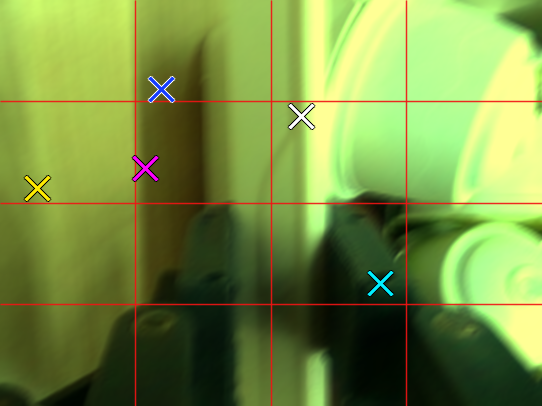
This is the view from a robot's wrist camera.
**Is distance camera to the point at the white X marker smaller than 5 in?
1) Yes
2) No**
1) Yes

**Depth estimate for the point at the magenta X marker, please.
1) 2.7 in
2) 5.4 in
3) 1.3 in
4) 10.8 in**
2) 5.4 in

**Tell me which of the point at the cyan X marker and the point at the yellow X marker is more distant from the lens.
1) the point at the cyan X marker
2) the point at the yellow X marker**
2) the point at the yellow X marker

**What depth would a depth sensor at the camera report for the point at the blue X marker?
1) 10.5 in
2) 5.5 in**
2) 5.5 in

